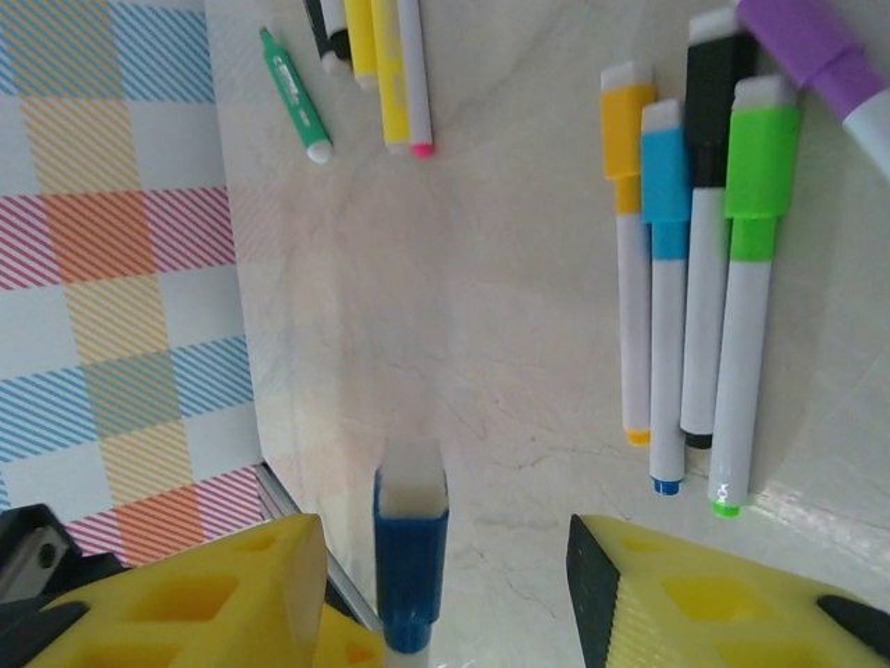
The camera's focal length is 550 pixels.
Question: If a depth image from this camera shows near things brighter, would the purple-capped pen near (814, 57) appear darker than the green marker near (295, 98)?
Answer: No.

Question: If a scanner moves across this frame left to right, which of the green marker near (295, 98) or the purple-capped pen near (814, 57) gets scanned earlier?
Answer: The green marker.

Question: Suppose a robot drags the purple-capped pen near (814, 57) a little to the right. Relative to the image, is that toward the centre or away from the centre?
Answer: Away from the centre.

